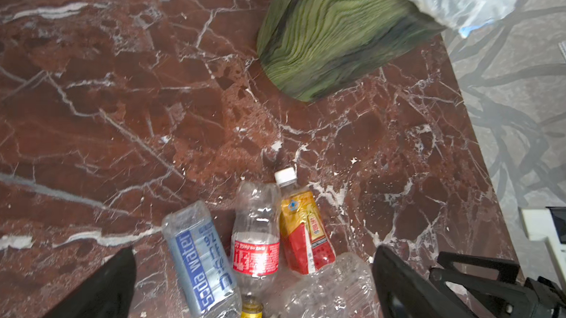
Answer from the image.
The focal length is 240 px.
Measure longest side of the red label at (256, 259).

5.4 centimeters.

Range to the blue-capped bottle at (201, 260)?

26.3 centimeters.

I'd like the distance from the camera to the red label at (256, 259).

28.3 centimeters.

